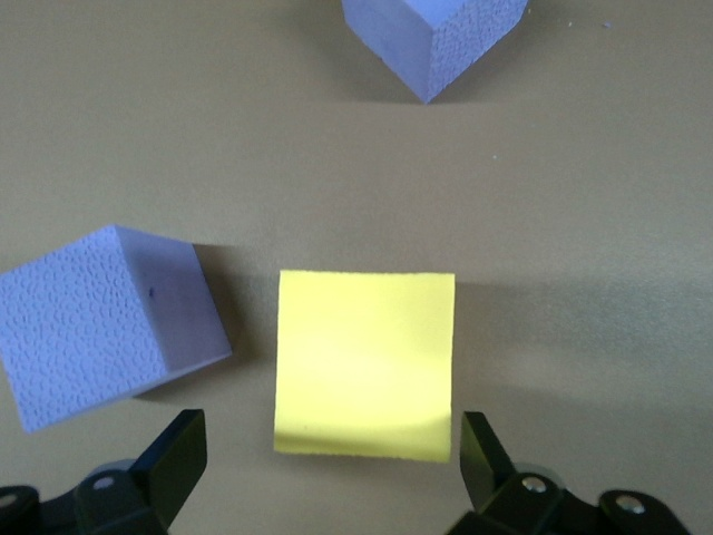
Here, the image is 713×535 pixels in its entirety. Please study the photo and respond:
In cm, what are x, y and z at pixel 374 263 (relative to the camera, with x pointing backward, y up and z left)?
(-20.8, 0.4, -0.7)

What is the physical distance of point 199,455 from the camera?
0.482 feet

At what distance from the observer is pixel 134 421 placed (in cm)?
21.5

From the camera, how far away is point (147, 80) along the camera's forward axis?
0.737 ft

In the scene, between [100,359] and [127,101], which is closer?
[100,359]

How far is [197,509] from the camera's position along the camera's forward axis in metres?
0.209

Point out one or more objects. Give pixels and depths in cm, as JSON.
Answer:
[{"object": "purple block", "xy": [107, 324], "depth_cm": 15.7}]

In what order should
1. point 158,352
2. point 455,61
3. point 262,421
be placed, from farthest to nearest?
point 262,421 → point 455,61 → point 158,352

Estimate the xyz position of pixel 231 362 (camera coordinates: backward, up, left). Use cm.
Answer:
(-21.2, -4.4, 6.3)

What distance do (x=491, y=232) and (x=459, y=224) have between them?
0.61 inches

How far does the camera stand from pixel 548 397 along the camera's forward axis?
0.197 metres

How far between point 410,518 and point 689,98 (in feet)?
0.767

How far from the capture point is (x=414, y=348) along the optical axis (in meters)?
0.142

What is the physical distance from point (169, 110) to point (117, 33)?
0.174 ft

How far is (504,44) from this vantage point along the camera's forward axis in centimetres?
20.8

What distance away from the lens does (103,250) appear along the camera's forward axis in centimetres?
15.8

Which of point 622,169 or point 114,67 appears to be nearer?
point 622,169

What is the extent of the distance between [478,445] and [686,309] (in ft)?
0.441
